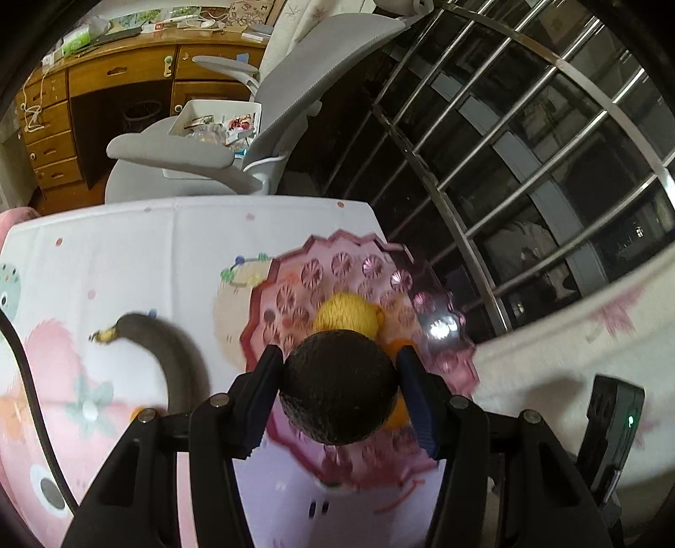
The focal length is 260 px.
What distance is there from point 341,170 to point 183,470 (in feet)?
2.762

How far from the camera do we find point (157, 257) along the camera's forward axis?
25.3 centimetres

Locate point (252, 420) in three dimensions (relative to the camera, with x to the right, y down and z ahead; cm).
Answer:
(-2.7, 4.3, 7.3)

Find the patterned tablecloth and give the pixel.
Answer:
[127, 253]

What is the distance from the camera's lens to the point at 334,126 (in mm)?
754

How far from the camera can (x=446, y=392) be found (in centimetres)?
8.0

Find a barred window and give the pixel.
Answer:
(527,148)

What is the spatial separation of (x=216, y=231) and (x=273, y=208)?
0.093 m

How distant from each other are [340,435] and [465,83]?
1.975 ft

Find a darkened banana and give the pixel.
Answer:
(169, 350)

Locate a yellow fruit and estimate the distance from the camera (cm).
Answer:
(346,316), 23.7 cm

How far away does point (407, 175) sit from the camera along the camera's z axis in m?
0.537

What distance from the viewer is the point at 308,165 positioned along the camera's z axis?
2.973ft

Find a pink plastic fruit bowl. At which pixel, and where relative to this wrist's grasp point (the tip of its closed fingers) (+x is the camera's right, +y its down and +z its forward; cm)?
(350, 264), offset (1.7, -6.1, 17.6)

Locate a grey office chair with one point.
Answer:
(287, 95)

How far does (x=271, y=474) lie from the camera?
20.5 cm

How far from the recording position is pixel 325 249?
28.1 centimetres

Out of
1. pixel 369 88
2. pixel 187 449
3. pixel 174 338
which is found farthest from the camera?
pixel 369 88

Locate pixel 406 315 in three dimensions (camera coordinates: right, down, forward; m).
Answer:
(0.093, 0.040, 0.335)

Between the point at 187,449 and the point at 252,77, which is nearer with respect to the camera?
the point at 187,449

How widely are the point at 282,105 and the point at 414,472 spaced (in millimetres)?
571

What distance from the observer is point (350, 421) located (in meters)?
0.089

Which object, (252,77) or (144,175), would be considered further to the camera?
(252,77)
